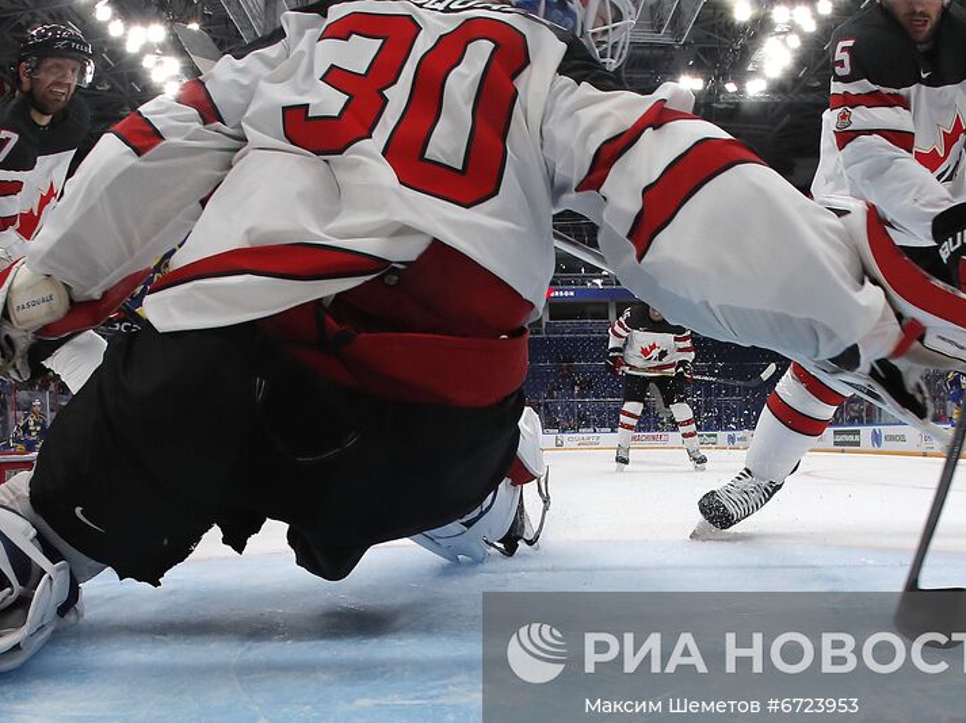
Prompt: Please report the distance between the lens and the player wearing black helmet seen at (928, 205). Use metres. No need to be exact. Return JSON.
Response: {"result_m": 2.9}

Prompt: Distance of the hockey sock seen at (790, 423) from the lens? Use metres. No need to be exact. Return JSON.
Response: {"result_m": 3.2}

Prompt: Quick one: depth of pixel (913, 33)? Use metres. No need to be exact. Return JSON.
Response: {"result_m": 3.0}

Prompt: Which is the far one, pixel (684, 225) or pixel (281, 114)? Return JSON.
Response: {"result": "pixel (281, 114)"}

